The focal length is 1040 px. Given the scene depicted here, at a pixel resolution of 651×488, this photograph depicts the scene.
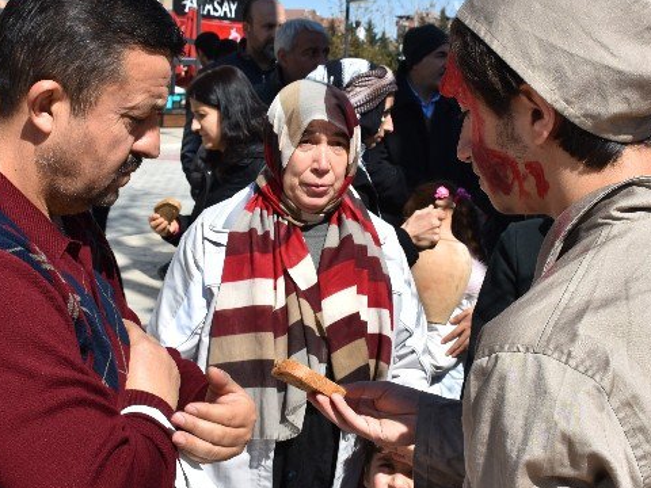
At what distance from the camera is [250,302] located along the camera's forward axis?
3.21 metres

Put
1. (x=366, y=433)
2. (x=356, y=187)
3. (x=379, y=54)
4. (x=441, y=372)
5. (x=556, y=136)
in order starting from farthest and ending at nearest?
(x=379, y=54) > (x=356, y=187) > (x=441, y=372) > (x=366, y=433) > (x=556, y=136)

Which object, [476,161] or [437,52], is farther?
[437,52]

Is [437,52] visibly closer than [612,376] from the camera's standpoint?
No

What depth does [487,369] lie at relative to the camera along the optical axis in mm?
1262

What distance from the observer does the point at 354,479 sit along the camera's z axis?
3194 millimetres

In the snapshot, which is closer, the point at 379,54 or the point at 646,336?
the point at 646,336

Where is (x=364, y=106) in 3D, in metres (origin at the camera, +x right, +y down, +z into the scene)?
(0.17, -0.60, 4.53)

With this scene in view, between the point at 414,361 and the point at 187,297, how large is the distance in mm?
767

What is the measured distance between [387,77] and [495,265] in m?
1.96

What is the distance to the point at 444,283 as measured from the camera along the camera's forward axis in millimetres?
4110

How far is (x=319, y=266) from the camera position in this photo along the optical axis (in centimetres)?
335

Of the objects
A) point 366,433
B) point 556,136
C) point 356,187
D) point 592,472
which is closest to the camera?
point 592,472

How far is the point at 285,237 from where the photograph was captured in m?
3.33

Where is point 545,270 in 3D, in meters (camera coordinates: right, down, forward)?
(0.31, 0.04, 1.47)

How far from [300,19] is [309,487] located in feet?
9.26

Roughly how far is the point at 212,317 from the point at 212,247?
225 mm

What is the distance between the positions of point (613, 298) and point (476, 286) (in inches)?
114

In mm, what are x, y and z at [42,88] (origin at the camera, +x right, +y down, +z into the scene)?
(-435, -239, 1586)

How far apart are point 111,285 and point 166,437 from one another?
0.46 m

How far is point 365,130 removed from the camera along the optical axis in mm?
4602

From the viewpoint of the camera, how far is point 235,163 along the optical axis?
178 inches

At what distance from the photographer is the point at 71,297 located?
5.05 ft
